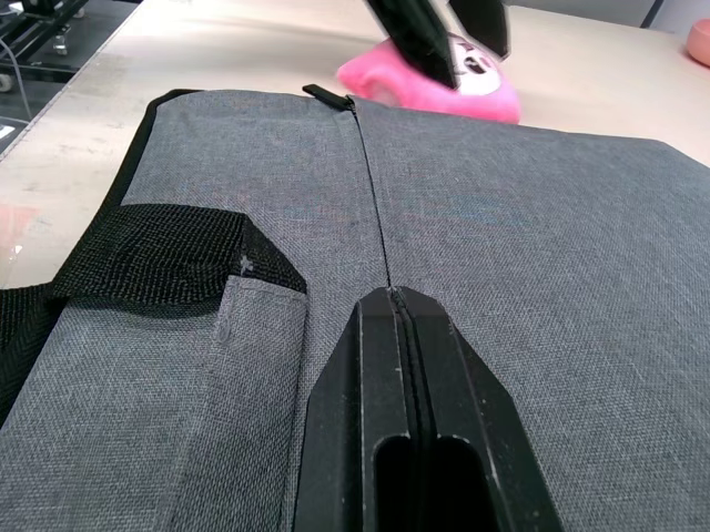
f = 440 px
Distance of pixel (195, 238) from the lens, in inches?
4.6 in from the camera.
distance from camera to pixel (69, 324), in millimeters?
I'd say 99 mm.
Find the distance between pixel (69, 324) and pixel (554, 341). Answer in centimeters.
That's roughly 11.4 cm.
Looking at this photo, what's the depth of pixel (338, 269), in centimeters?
Its depth is about 11.8 cm.
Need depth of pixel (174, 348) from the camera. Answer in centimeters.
Pixel (174, 348) sits about 9.7 cm away.
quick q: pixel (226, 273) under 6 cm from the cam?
no
